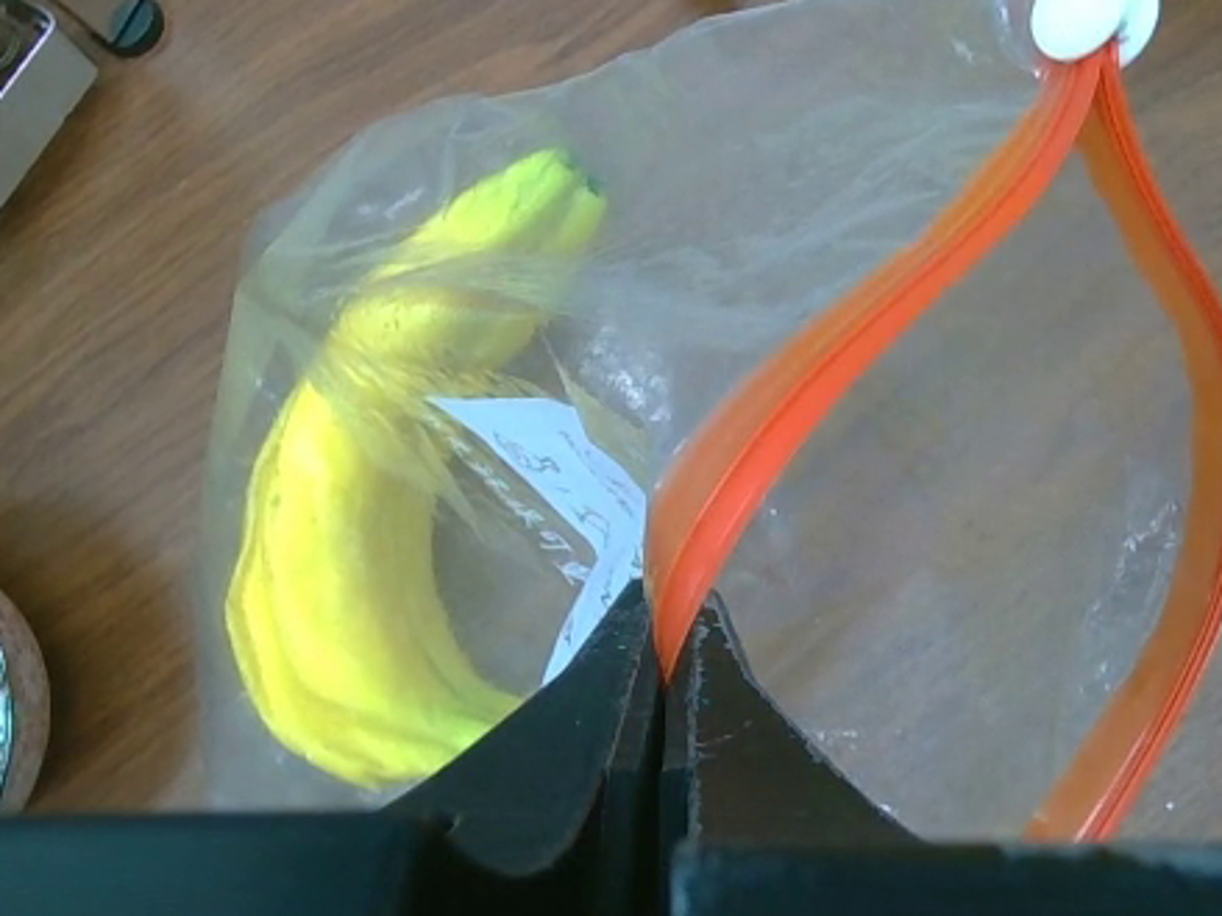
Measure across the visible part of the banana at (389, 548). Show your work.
Actual size ≈ 17.4 cm
Edges: (348, 782), (451, 200)
Apparent size = √((451 - 348)² + (782 - 200)²) = 591 px
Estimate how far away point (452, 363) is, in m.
0.30
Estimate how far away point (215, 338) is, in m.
0.34
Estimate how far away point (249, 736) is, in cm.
32.8
